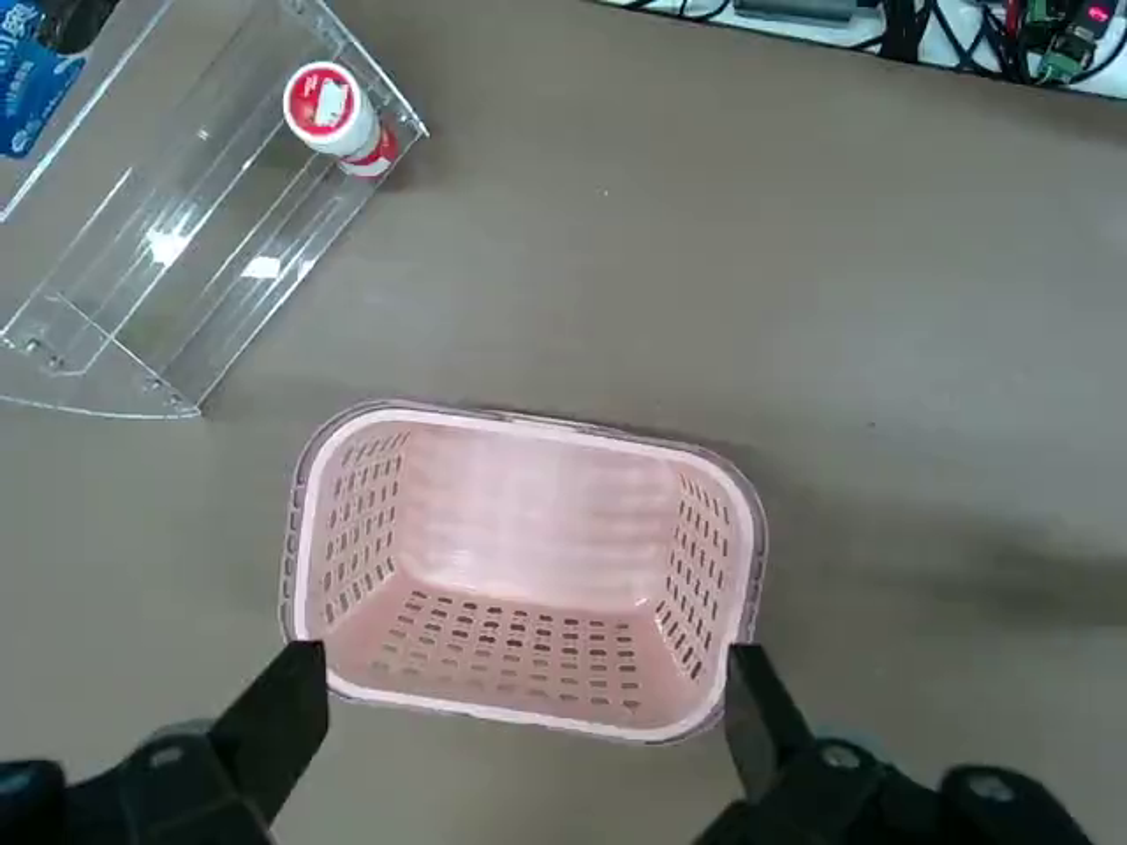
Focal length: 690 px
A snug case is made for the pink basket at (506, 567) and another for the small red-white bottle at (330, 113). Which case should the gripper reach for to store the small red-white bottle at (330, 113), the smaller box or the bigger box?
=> the smaller box
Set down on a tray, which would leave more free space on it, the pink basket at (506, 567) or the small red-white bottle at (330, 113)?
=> the small red-white bottle
